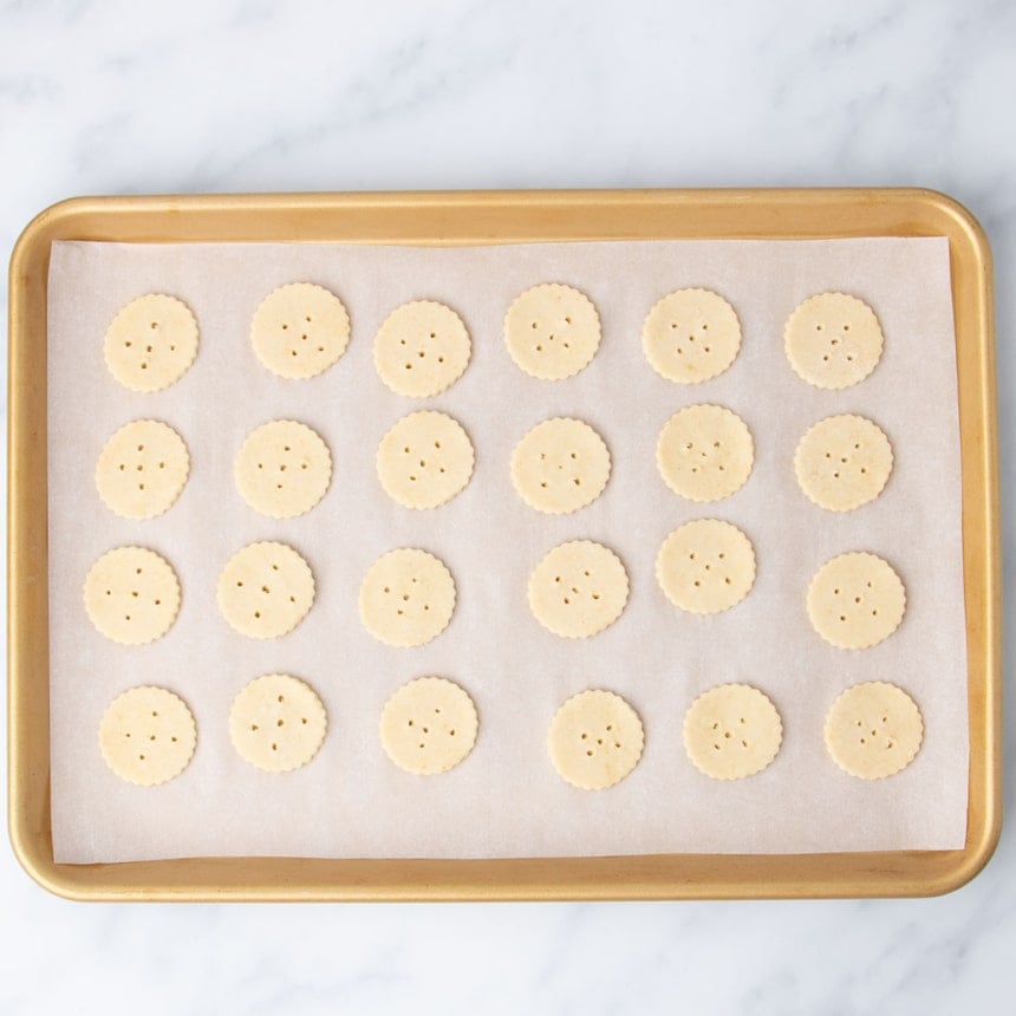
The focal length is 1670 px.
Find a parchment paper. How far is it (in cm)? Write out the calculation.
Location: (502, 564)
Endpoints: (56, 564), (956, 557)
Size in the image = √((956 - 56)² + (564 - 557)²) = 900 px
Actual size ≈ 41.8 cm
Depth = focal length × actual size / size in the image = 1670 × 41.8 / 900 = 77.6 cm
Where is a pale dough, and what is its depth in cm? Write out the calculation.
Location: (596, 740)
Endpoints: (580, 788), (611, 691)
Size in the image = √((611 - 580)² + (788 - 691)²) = 102 px
Actual size ≈ 4.7 cm
Depth = focal length × actual size / size in the image = 1670 × 4.7 / 102 = 77.0 cm
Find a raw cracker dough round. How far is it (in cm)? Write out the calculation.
Location: (147, 736)
Endpoints: (144, 685), (150, 786)
Size in the image = √((150 - 144)² + (786 - 685)²) = 101 px
Actual size ≈ 4.6 cm
Depth = focal length × actual size / size in the image = 1670 × 4.6 / 101 = 76.1 cm
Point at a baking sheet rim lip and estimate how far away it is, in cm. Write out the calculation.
Location: (652, 195)
Endpoints: (7, 493), (1000, 542)
Size in the image = √((1000 - 7)² + (542 - 493)²) = 994 px
Actual size ≈ 45.2 cm
Depth = focal length × actual size / size in the image = 1670 × 45.2 / 994 = 75.9 cm
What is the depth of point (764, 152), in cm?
79.0
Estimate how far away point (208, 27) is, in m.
0.798
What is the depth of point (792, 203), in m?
0.762
